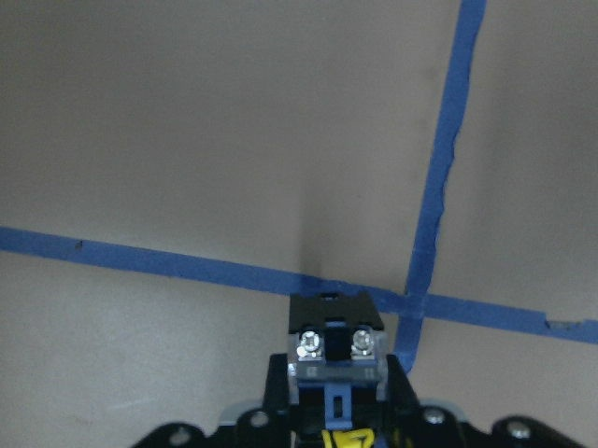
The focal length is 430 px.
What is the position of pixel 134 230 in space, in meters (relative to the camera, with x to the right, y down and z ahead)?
(-0.067, 0.002, 0.175)

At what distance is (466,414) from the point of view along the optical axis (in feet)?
0.588

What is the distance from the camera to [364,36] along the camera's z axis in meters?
0.167

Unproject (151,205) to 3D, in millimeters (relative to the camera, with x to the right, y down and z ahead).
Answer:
(-59, -8, 174)

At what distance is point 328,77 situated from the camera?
169 millimetres

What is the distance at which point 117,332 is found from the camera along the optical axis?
0.584ft

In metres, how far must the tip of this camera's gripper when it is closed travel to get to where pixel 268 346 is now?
0.032

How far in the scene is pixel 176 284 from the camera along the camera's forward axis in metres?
0.176

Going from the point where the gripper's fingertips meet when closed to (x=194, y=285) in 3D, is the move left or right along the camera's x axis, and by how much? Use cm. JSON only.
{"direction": "left", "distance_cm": 5.5}

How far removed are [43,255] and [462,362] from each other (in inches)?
6.96

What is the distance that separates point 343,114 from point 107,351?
0.446 ft

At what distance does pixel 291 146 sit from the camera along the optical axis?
0.561 feet

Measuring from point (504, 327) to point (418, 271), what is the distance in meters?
0.042

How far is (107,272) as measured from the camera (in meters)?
0.176

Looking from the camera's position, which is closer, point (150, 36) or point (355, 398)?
point (355, 398)

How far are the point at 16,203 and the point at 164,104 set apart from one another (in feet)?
0.238

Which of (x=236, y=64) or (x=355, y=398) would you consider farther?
(x=236, y=64)

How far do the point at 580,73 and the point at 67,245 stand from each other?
0.214 meters

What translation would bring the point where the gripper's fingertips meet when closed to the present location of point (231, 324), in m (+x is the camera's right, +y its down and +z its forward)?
(-0.040, -0.017, 0.017)

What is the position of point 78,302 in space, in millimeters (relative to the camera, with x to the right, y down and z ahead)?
(-91, 32, 177)

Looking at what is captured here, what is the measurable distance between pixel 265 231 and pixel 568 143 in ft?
0.407

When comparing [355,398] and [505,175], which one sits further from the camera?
[505,175]

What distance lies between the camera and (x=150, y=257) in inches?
6.91

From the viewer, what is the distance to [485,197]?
6.76 inches

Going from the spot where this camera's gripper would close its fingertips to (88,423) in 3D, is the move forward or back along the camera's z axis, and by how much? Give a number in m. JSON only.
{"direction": "forward", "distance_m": 0.021}
